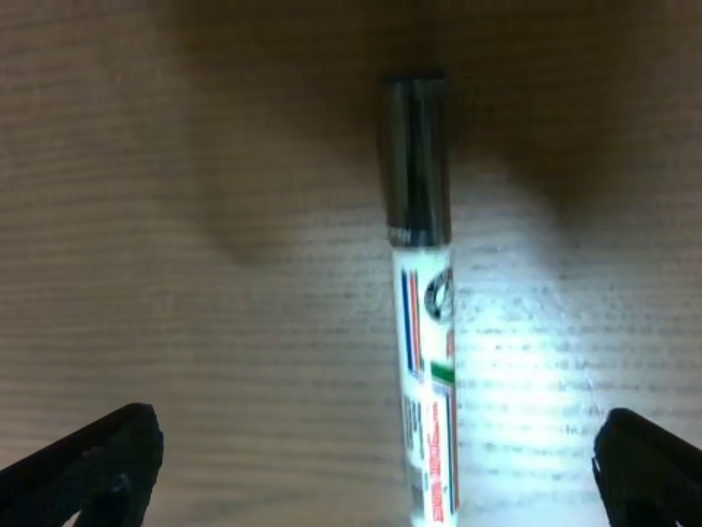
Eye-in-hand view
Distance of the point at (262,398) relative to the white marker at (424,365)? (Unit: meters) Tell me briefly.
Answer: Looks like 0.06 meters.
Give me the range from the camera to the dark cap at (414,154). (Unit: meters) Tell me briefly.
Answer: About 0.10 meters from the camera.
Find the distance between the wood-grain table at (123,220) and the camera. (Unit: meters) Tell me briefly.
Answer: Close to 0.13 meters.
